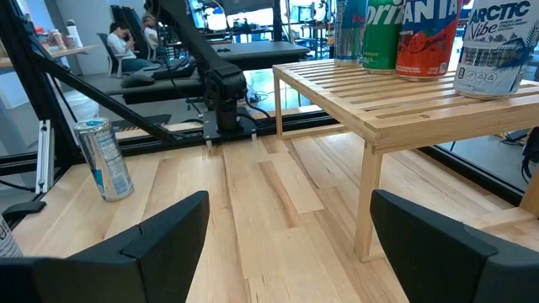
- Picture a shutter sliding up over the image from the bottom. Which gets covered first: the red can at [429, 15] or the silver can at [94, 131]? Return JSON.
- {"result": "the silver can"}
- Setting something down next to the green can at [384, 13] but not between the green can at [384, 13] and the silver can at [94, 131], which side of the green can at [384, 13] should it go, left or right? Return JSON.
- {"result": "right"}
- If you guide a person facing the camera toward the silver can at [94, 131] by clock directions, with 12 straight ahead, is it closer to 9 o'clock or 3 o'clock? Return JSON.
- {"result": "3 o'clock"}
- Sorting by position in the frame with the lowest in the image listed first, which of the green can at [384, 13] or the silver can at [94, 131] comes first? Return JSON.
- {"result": "the silver can"}
